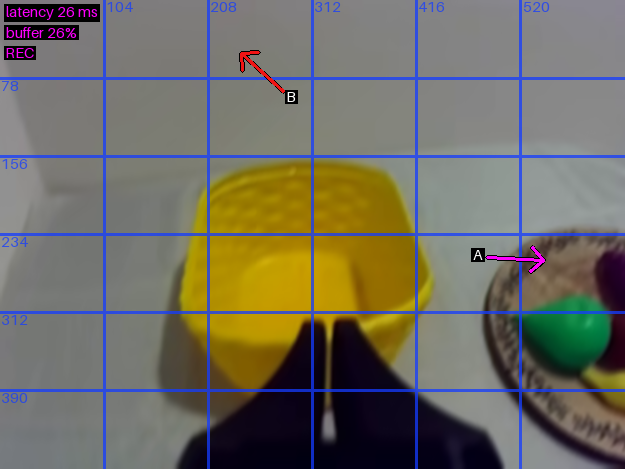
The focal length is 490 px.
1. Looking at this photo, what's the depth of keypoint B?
24.1 inches
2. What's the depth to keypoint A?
20.2 inches
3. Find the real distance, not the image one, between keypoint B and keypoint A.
18.3 inches
